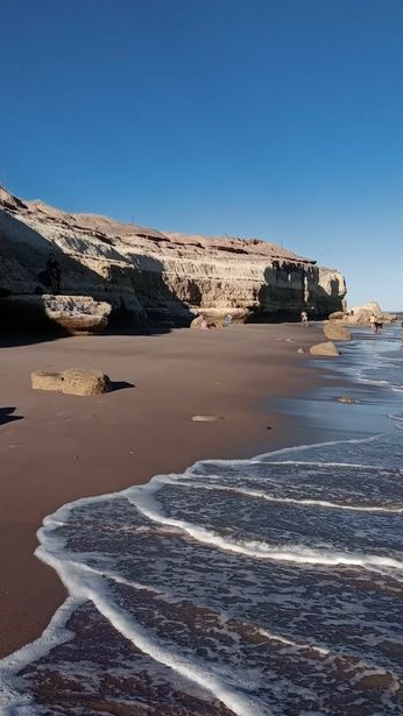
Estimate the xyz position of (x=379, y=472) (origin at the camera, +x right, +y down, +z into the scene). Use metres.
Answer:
(1.55, 1.00, 4.64)

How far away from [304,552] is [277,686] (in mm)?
1215

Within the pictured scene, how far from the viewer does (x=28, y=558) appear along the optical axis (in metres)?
2.77

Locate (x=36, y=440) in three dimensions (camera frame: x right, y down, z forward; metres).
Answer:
(-1.57, 0.79, 5.19)

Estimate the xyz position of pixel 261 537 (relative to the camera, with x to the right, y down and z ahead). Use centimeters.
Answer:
(35, 106, 314)

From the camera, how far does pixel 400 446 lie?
5.64m

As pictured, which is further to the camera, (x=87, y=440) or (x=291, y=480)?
(x=87, y=440)

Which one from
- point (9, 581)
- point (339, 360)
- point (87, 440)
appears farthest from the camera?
point (339, 360)

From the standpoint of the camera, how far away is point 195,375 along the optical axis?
10.5m

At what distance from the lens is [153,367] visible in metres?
11.3

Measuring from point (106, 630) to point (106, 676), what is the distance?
12.1 inches

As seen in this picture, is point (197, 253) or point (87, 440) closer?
point (87, 440)

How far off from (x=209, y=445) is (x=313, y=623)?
10.6 ft

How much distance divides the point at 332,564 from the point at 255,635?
842 millimetres

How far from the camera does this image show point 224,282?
129 ft

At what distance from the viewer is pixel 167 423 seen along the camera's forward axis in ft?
20.5

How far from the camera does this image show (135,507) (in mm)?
3623

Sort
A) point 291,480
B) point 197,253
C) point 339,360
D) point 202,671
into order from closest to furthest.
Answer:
point 202,671, point 291,480, point 339,360, point 197,253

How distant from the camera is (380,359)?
1763 centimetres

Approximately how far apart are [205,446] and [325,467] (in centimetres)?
122

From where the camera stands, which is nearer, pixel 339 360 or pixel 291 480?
pixel 291 480

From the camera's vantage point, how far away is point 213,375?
1073 cm

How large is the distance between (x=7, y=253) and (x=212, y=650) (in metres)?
17.7
